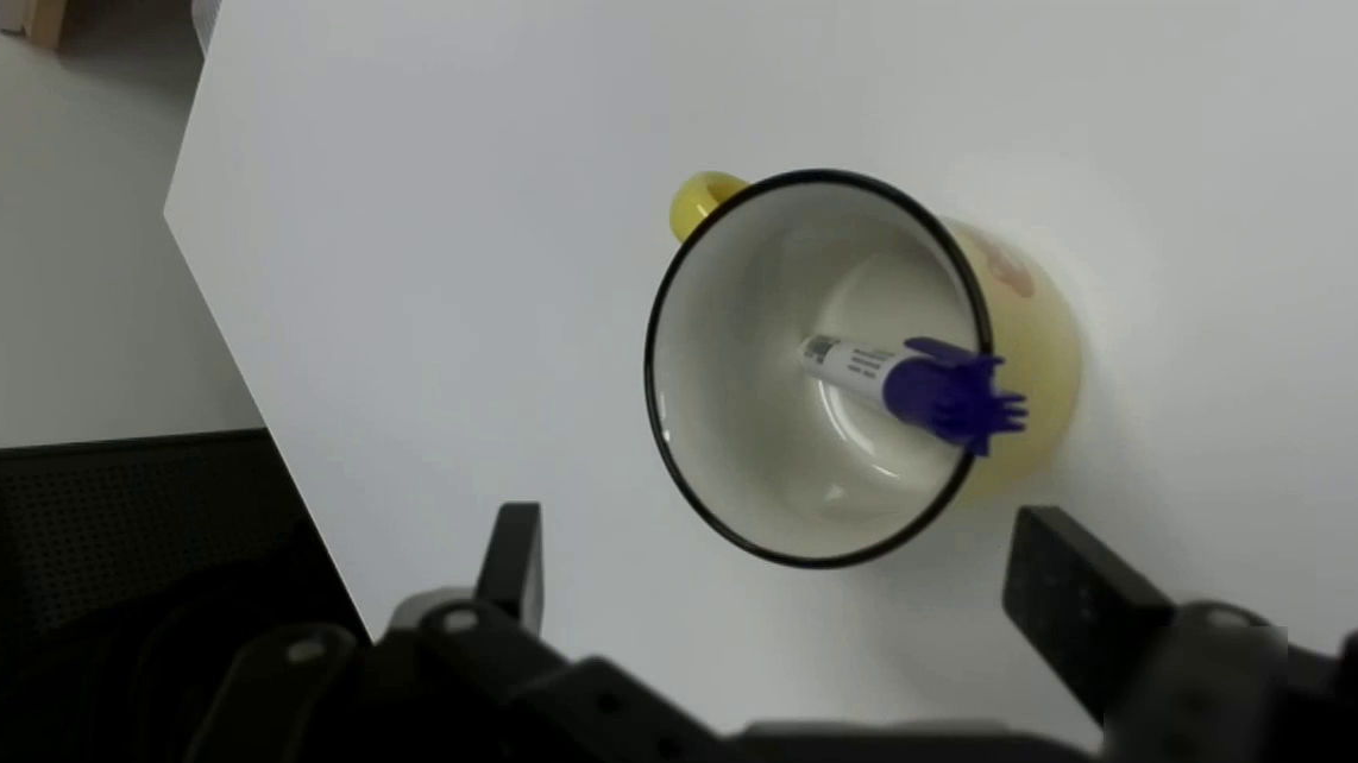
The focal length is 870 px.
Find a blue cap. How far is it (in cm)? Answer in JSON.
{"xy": [942, 396], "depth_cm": 18.5}
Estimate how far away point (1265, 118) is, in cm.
21.8
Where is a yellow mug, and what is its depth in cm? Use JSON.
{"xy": [816, 253], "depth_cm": 25.9}
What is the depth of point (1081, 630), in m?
0.136
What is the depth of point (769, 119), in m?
0.314
